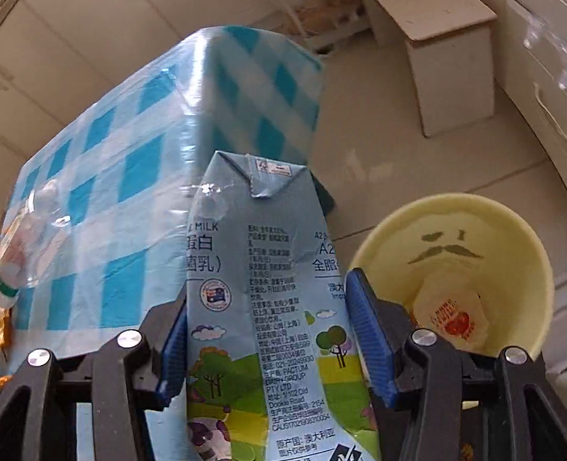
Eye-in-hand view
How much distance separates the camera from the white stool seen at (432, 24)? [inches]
15.2 in
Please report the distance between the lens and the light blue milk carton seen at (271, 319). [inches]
4.1 in
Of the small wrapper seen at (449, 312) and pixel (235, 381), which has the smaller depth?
Pixel (235, 381)
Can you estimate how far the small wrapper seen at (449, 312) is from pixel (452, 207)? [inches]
8.3 in
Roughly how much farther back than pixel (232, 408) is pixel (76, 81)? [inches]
35.7 in
